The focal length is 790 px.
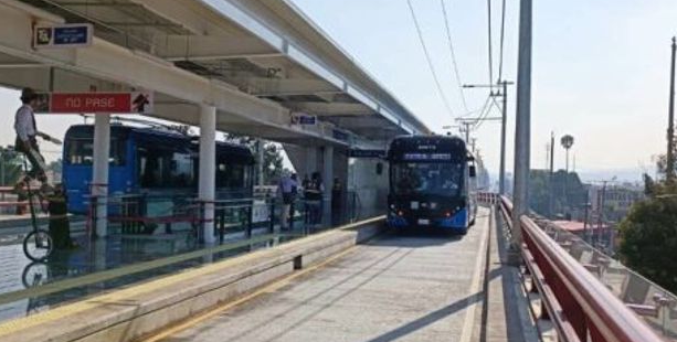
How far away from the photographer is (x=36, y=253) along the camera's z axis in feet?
42.8

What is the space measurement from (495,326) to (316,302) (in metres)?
3.08

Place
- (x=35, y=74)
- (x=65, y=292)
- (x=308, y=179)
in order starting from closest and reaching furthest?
(x=65, y=292)
(x=35, y=74)
(x=308, y=179)

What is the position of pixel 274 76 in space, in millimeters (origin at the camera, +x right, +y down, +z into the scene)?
(-1722, -2532, 21044)

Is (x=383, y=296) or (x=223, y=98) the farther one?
(x=223, y=98)

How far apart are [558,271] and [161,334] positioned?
14.2 ft

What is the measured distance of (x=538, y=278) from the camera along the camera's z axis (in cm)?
940

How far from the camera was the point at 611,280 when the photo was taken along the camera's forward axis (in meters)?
5.30

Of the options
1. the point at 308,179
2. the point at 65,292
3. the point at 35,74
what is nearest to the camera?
the point at 65,292

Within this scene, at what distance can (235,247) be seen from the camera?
16.0 meters

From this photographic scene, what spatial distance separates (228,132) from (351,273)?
17080 millimetres

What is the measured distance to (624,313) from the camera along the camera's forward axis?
3.50 metres

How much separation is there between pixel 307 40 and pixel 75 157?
334 inches

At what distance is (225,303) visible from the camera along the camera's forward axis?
10686 mm

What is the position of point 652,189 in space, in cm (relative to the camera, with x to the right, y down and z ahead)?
(1773, 104, 4514)

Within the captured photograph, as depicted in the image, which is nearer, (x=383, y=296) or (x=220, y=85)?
(x=383, y=296)

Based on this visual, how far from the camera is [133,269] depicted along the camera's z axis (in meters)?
11.7

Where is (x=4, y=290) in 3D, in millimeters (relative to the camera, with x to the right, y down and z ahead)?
(-4047, 1454, 9367)

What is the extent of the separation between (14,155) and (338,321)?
21382 mm

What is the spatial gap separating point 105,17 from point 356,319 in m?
7.54

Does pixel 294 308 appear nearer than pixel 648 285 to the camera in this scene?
No

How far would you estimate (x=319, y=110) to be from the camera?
28710 millimetres

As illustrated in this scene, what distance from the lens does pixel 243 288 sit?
11630mm
